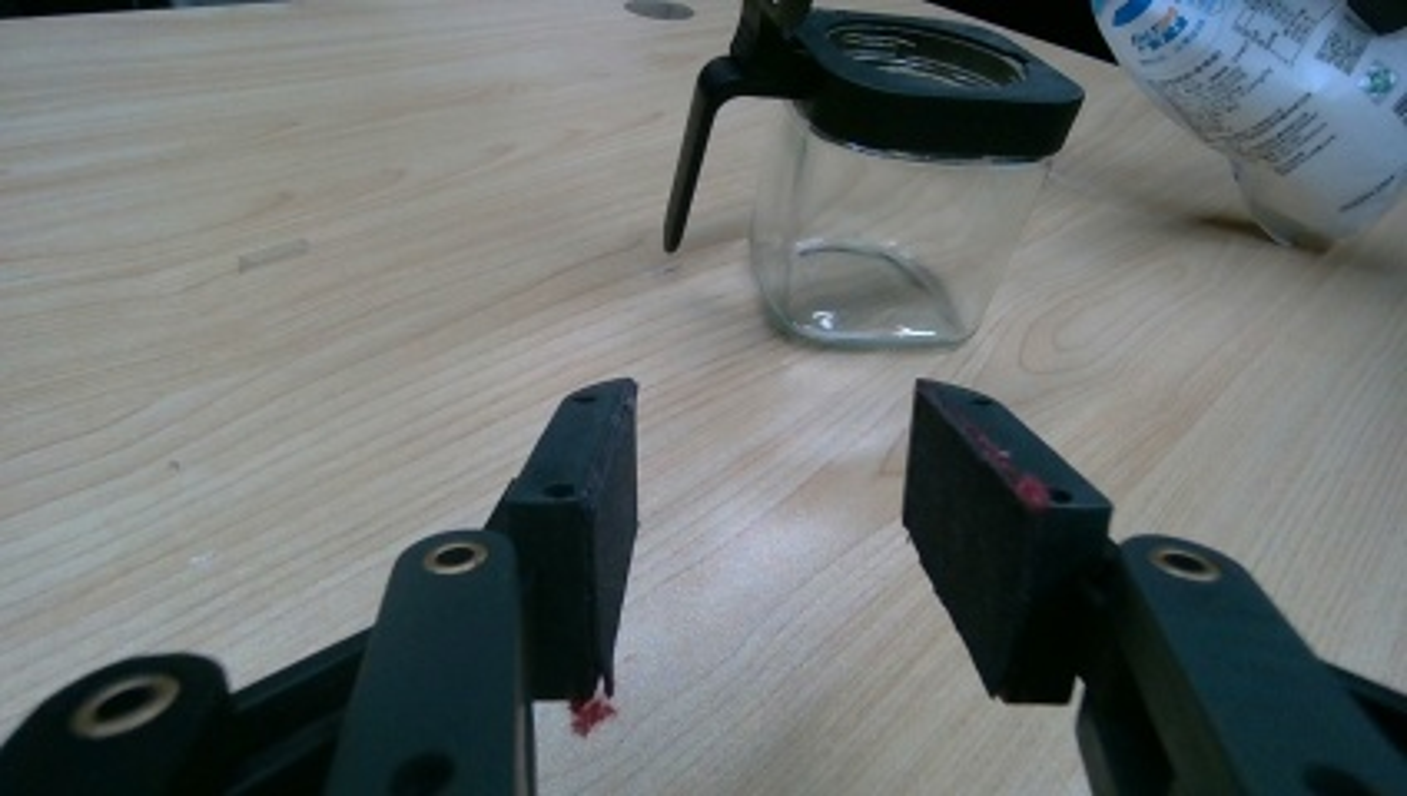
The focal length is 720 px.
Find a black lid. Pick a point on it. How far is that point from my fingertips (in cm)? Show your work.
Where the fingertips would meet: at (765, 446), depth ≈ 11.4 cm
Black lid: at (924, 91), depth ≈ 17.5 cm
Ahead = object depth − fingertip depth = 17.5 − 11.4 = 6.1 cm
Right of the fingertips ≈ 4.4 cm
Down from the fingertips ≈ -8.3 cm
Straight-line distance = √(ahead² + right² + down²) = √(6.1² + 4.4² + (-8.3)²) = 11.2 cm
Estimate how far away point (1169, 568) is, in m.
0.067
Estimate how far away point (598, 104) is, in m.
0.360
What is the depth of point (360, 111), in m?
0.323
